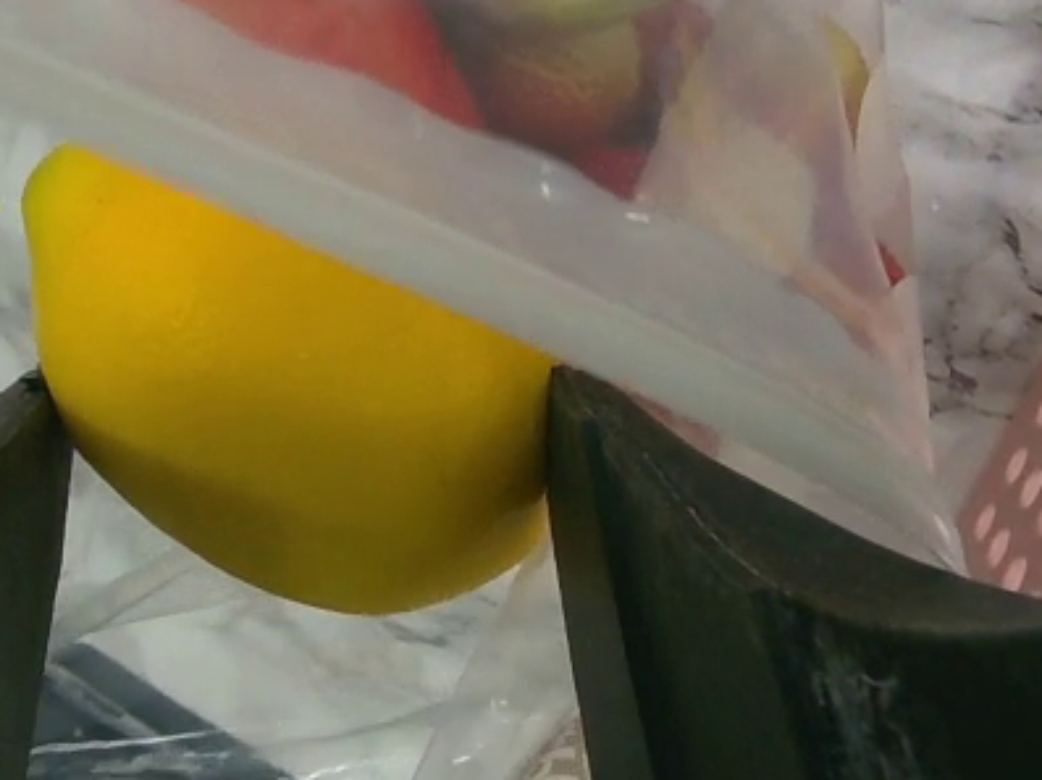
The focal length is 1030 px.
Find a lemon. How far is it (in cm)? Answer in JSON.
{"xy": [318, 426], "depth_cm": 12.3}
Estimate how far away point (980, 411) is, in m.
0.250
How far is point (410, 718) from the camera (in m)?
0.313
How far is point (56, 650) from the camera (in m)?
0.120
